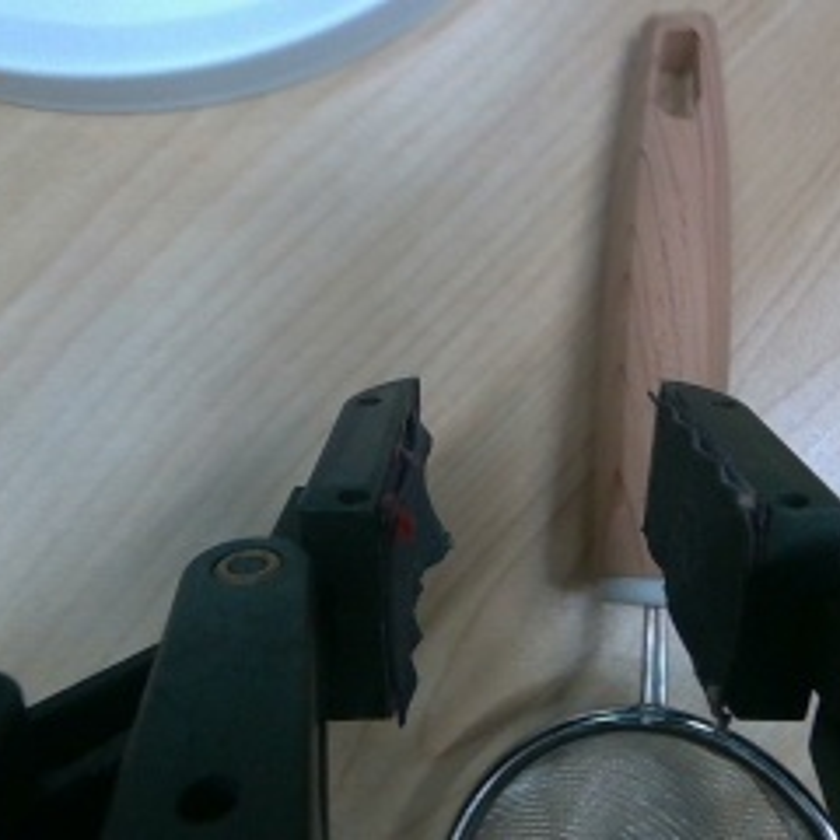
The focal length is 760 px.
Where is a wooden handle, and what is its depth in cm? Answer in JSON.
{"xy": [666, 257], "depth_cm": 14.2}
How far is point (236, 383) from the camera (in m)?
0.153
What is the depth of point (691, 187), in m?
0.146
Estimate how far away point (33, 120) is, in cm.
15.9
